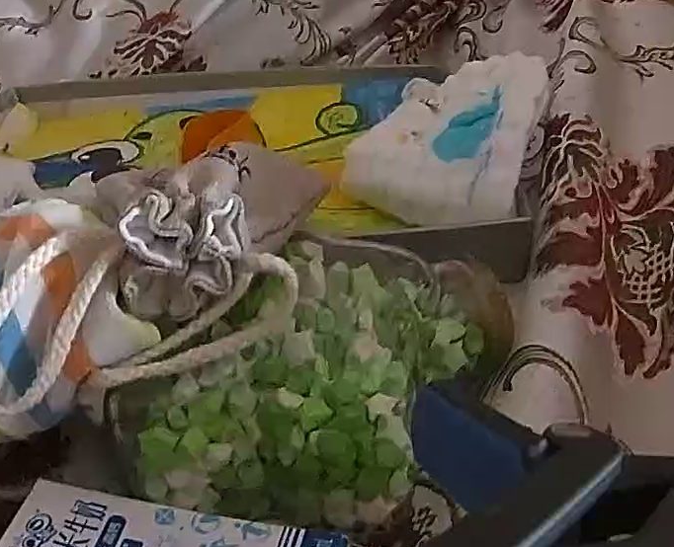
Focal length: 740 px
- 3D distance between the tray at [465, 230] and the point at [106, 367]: 0.193 m.
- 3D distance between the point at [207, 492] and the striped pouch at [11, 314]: 0.092 m.
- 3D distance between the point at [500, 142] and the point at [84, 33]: 0.409 m.
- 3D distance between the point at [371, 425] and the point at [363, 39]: 0.491 m.
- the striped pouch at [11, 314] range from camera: 0.214 m.
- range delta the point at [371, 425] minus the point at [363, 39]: -0.411 m.
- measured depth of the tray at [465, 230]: 0.352 m.
